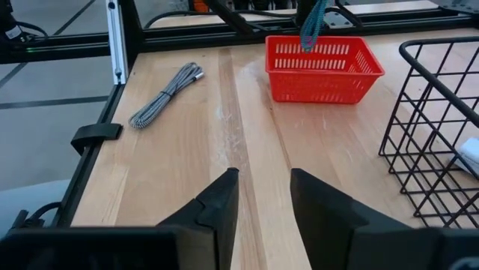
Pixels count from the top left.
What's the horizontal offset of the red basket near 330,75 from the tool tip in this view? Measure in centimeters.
Right by 10.6 centimeters.
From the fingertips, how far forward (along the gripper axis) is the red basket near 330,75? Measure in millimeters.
228 millimeters.
